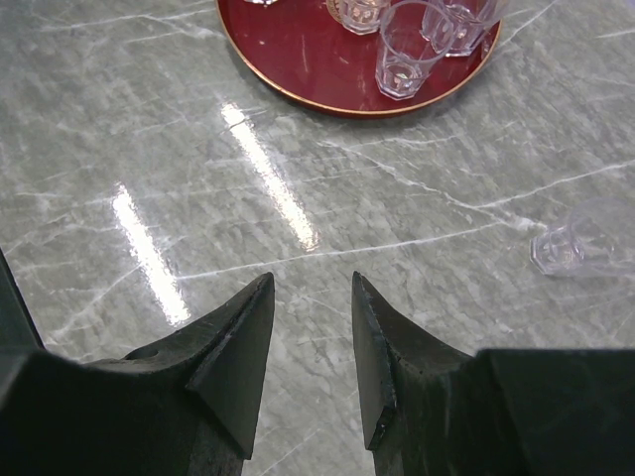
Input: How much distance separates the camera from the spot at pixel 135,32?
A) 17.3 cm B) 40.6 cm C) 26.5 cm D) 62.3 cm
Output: B)
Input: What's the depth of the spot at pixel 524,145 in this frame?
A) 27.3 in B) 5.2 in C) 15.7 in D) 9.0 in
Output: C)
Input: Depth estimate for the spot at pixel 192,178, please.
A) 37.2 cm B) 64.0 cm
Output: A)
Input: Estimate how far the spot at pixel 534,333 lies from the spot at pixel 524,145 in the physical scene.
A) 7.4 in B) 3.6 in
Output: A)
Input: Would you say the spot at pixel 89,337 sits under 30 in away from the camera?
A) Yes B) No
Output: A)
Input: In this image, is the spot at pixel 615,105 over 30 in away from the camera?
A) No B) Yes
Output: A)
